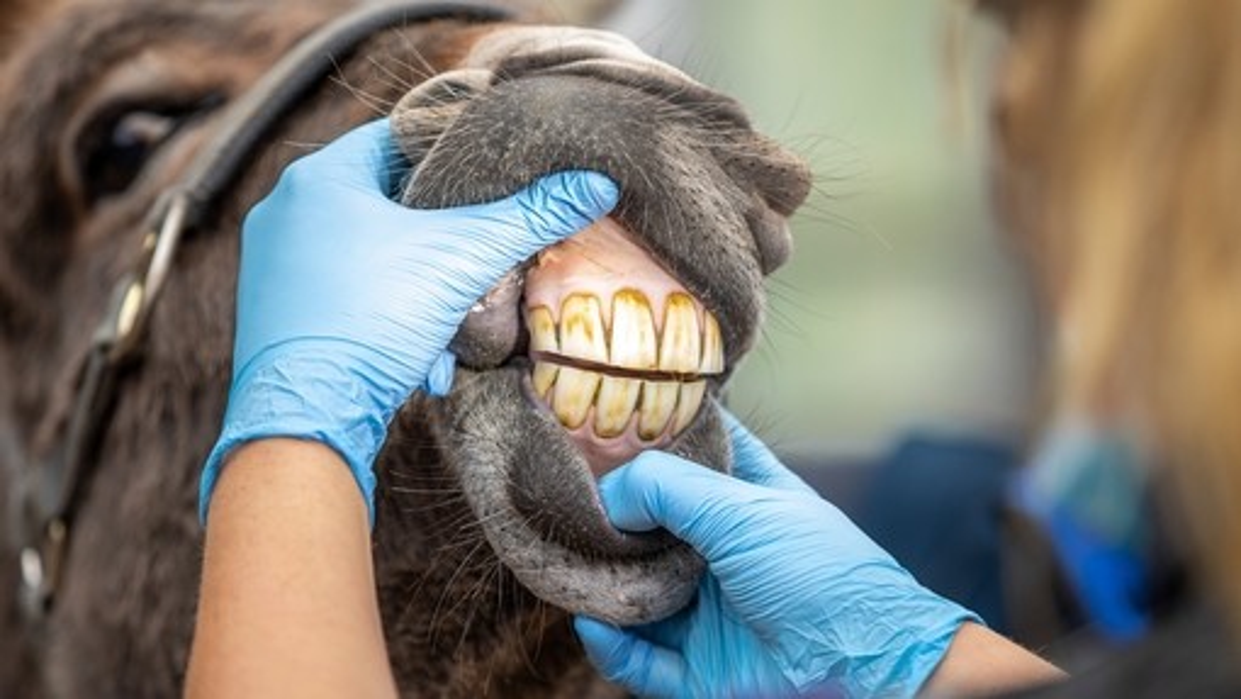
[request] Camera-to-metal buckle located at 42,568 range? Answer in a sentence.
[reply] The camera is 1.29 m from the metal buckle located at 42,568.
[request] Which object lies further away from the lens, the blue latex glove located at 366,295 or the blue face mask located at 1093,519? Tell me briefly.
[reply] That's the blue face mask.
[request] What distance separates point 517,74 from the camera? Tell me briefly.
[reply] It's roughly 1.03 m from the lens.
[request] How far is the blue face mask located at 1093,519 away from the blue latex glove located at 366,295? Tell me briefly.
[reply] roughly 0.44 m
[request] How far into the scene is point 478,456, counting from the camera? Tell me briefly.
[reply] Around 0.99 m.
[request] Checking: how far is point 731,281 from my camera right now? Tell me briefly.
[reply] 0.99 m, roughly.
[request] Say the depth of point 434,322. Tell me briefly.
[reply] Approximately 1.00 m.
